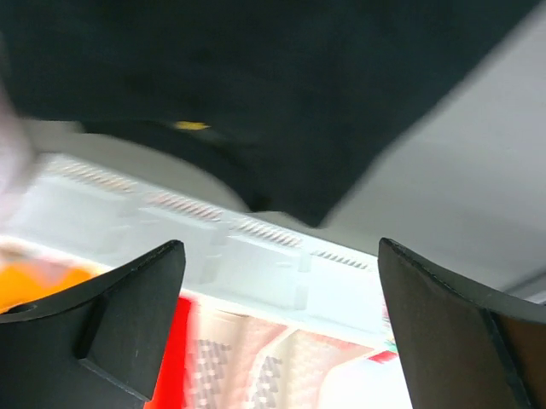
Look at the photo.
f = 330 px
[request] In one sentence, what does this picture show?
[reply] It shows a gripper's two dark jaws in front of a pale slotted plastic edge, with black fabric above and colorful items below.
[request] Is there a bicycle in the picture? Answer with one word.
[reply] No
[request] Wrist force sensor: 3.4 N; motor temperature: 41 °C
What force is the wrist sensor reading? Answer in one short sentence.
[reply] The wrist force sensor reads 3.4 N.
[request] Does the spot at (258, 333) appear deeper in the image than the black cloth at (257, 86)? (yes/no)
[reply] yes
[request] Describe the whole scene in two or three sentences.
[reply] Dark gripper jaws reach in from the lower left and lower right of a blurry view. Between and above them are a pale, translucent plastic edge with slotted openings and a large piece of black fabric against a grey surface. Colorful items in orange, red and beige patterns are visible near the bottom.
